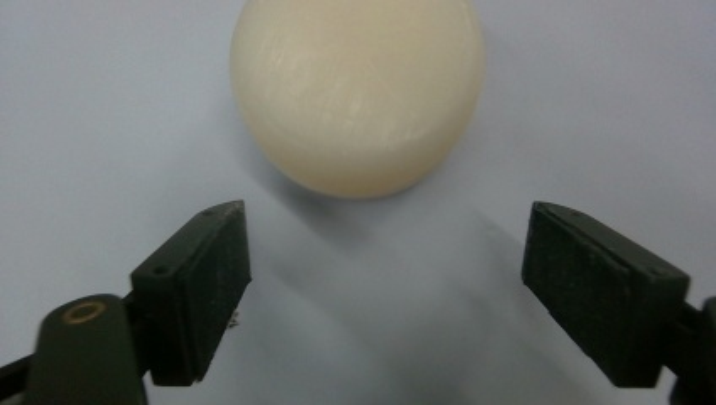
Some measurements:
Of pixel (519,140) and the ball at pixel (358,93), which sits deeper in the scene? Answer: Pixel (519,140).
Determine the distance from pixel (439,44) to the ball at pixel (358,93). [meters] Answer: 0.02 m.
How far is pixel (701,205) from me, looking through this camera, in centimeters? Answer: 11 cm.
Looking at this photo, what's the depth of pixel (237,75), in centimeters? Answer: 9 cm.
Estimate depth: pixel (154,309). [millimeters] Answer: 61 mm.
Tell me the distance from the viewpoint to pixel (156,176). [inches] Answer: 5 in.
